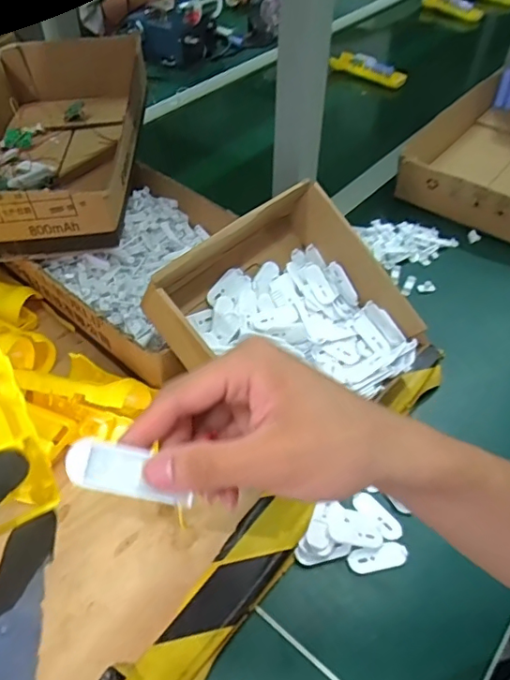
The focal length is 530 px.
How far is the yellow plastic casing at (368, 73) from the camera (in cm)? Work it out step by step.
Edges: (331, 57), (406, 81)
Physical size ≈ 17.0 cm
Size in pixels = √((406 − 331)² + (81 − 57)²) = 79 px
Depth = focal length × physical size / size in pixels = 530 × 17.0 / 79 = 114.1 cm
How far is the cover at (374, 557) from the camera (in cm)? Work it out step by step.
Edges: (347, 564), (407, 550)
Physical size ≈ 5.2 cm
Size in pixels = √((407 − 347)² + (564 − 550)²) = 62 px
Depth = focal length × physical size / size in pixels = 530 × 5.2 / 62 = 44.5 cm
